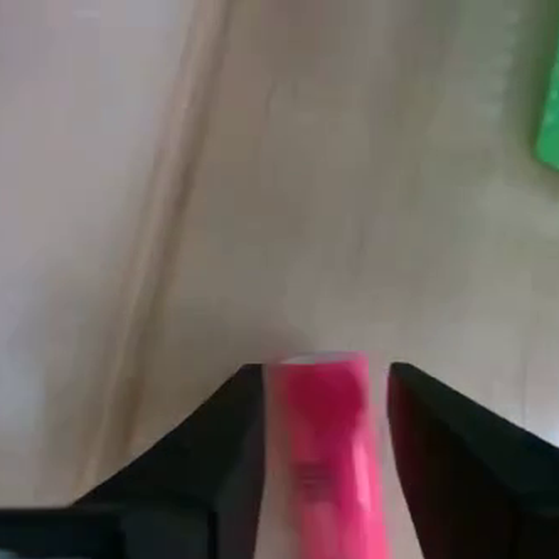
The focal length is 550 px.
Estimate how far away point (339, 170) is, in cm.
12.7
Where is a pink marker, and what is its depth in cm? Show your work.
Position in the image: (319, 389)
Endpoints: (295, 486), (377, 477)
Apparent size = √((377 − 295)² + (486 − 477)²) = 82 px
Physical size ≈ 1.7 cm
Depth = focal length × physical size / apparent size = 550 × 1.7 / 82 = 11.4 cm
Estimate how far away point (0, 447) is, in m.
0.101
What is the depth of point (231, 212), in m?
0.118
